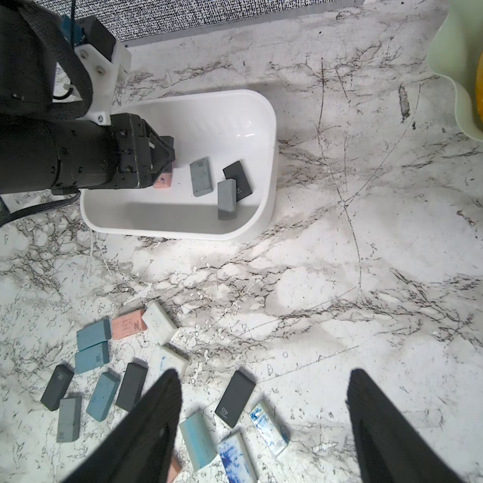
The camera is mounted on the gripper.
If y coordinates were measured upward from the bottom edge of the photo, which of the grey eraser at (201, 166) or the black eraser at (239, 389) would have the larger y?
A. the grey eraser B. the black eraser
A
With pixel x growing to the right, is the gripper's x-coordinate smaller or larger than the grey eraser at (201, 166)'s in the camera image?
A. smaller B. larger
B
